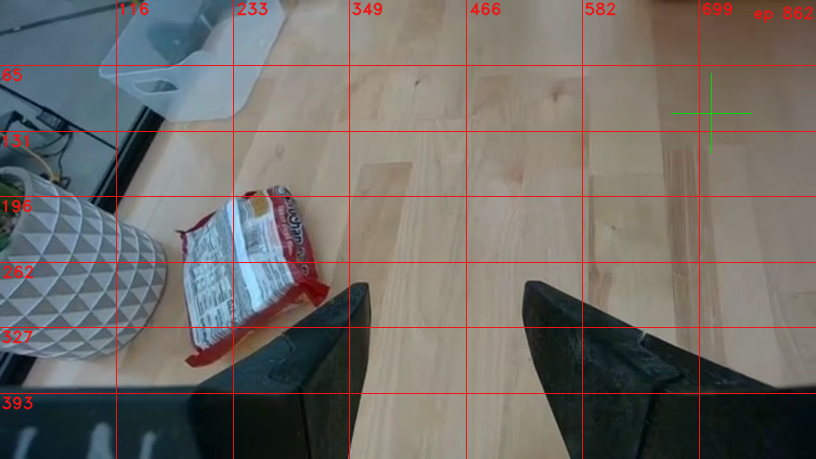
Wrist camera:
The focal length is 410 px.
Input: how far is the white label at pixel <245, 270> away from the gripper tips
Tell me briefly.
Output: Estimated at 0.243 metres.
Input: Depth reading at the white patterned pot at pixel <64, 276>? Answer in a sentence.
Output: It's roughly 0.298 metres from the lens.
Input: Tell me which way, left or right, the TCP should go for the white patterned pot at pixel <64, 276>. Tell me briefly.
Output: Left, as far as I can tell.
